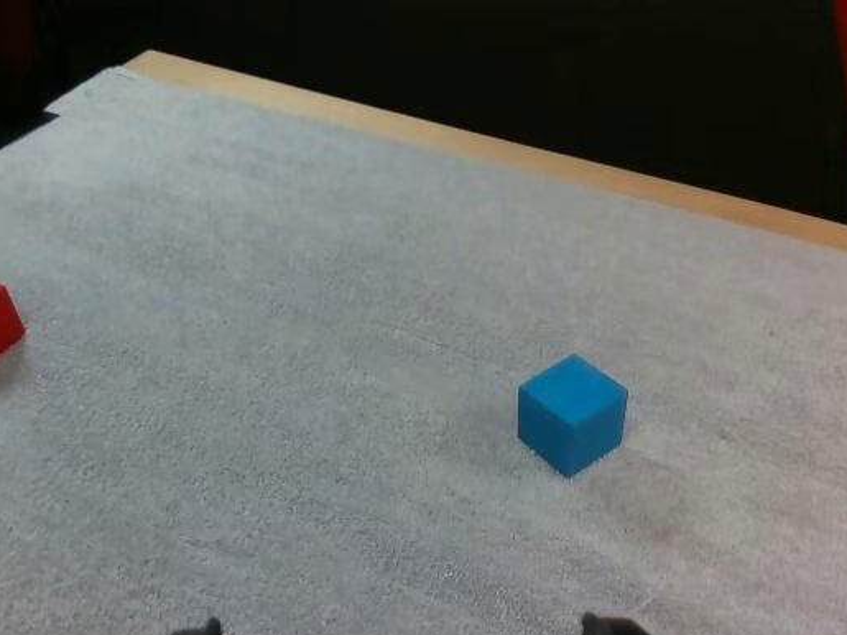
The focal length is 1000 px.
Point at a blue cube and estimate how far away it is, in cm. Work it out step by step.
Pixel: (569, 415)
Opposite edges: (534, 375), (609, 449)
Apparent span = √((609 - 534)² + (449 - 375)²) = 105 px
True span ≈ 5.6 cm
Distance from the camera = focal length · true span / apparent span = 1000 · 5.6 / 105 = 53.3 cm
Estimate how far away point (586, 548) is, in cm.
49.7
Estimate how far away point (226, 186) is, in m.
0.768
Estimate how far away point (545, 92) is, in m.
0.873
